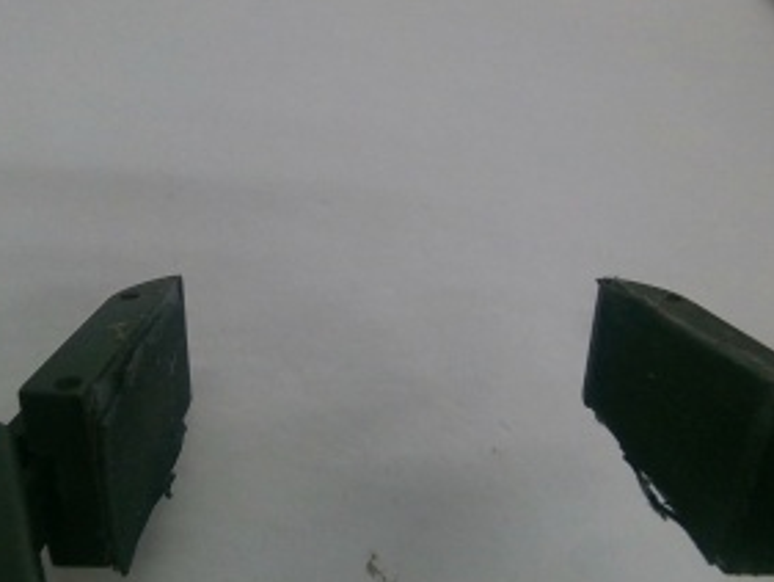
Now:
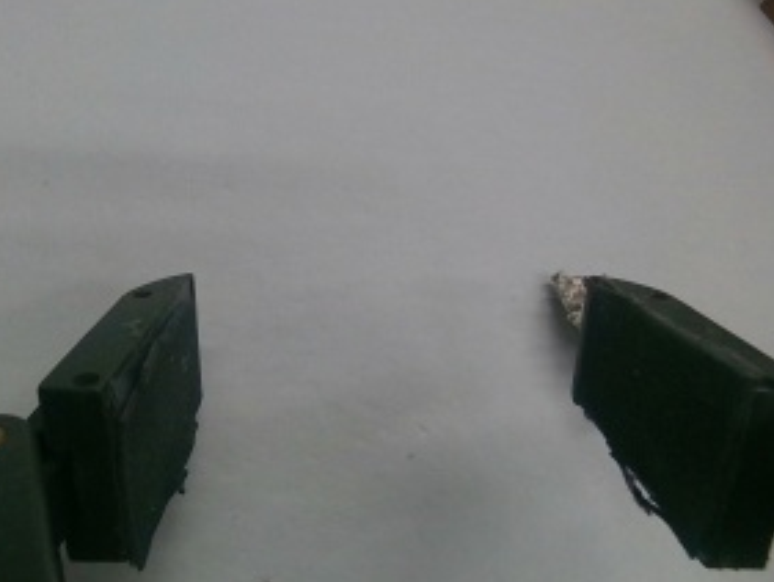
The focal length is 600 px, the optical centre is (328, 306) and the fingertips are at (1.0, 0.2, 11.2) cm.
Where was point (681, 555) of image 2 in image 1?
[699, 561]
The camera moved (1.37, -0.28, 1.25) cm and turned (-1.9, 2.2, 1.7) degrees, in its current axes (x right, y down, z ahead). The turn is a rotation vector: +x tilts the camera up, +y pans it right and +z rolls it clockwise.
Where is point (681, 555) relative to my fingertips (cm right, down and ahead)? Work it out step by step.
Match in image 1: (699, 561)
Lens distortion: small
With the camera's turn undone = (699, 561) rotated by (1.9, -2.2, -1.7) degrees = (670, 522)
Disparity in y = 522 - 555 = -33 px
Pixels from centre = 522 - 306 = 216 px
Depth = (focal length * move down - pixels from centre * move ahead) / disparity = (600 * (-0.28) - 216 * 1.25) / (-33) = (-168 - 270) / (-33) = -438 / (-33) = 13.3 cm
Right of the camera = (x - centre x) * depth / focal length = (681 - 328) * 13.3 / 600 = 7.8 cm
Down from the camera = (y - centre y) * depth / focal length = (555 - 306) * 13.3 / 600 = 5.5 cm
From the fingertips = (right, down, depth) - fingertips = (7.8, 5.5, 13.3) - (1.0, 0.2, 11.2) = (6.8, 5.3, 2.1) cm
Between the fingers? no
